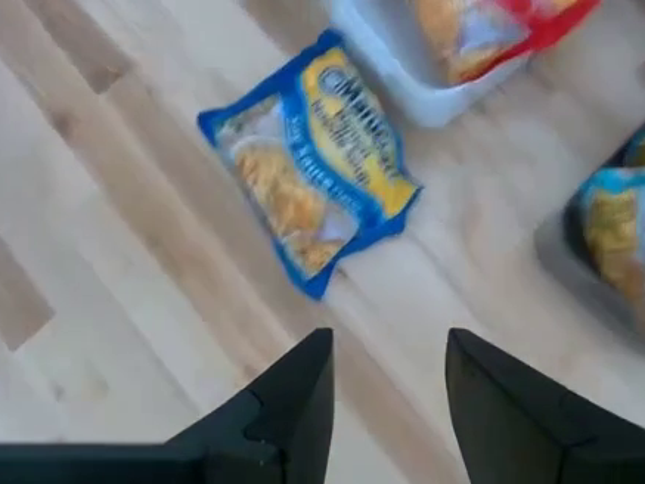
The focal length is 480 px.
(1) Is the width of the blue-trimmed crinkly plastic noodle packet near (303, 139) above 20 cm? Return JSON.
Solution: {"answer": false}
